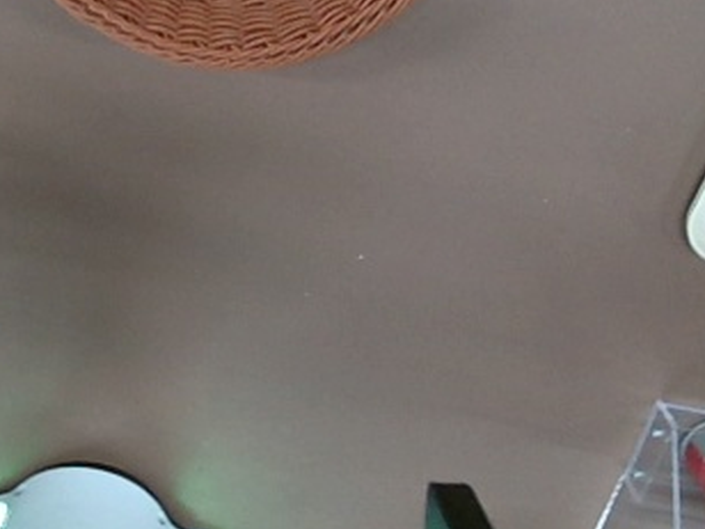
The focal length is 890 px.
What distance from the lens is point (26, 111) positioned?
0.579m

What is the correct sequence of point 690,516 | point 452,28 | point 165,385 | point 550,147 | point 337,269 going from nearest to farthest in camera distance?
point 452,28, point 550,147, point 337,269, point 165,385, point 690,516

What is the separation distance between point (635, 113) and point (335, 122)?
0.196 metres

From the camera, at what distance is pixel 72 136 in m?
0.590

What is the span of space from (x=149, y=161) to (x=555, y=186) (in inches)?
10.99

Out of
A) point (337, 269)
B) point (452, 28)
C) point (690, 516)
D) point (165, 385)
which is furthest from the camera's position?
point (690, 516)

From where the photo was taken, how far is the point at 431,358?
696 millimetres

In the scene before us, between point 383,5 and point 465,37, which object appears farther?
point 465,37

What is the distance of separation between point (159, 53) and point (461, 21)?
19.3 centimetres

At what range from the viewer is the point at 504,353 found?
696 mm

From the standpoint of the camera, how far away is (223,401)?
2.330 ft

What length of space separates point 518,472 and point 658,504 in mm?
120

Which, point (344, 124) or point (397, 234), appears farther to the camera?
point (397, 234)

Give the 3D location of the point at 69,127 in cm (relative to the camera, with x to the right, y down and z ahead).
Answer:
(-19.4, -9.4, 58.7)

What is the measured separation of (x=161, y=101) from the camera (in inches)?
22.88

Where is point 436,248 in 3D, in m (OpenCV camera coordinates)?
(0.057, -0.012, 0.648)

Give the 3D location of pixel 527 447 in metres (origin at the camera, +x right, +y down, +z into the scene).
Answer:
(0.137, 0.145, 0.744)

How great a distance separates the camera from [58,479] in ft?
2.333

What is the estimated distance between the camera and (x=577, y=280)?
667 mm

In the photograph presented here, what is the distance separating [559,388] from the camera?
715 mm

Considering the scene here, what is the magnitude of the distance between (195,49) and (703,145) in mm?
343

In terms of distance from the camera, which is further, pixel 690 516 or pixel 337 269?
pixel 690 516

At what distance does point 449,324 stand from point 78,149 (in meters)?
0.300
